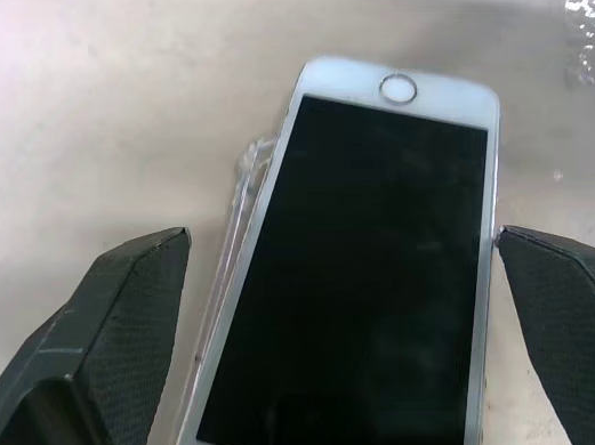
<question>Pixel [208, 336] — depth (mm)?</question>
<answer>104 mm, roughly.</answer>
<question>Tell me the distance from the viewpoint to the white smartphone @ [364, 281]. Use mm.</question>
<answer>About 99 mm from the camera.</answer>
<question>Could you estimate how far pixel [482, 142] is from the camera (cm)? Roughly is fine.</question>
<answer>Its depth is about 12 cm.</answer>
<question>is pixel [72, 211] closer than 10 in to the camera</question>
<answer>Yes</answer>
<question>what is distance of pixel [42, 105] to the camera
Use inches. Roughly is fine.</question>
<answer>Approximately 6 in.</answer>
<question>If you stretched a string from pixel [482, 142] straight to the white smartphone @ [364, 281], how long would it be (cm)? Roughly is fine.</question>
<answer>The distance is about 5 cm.</answer>
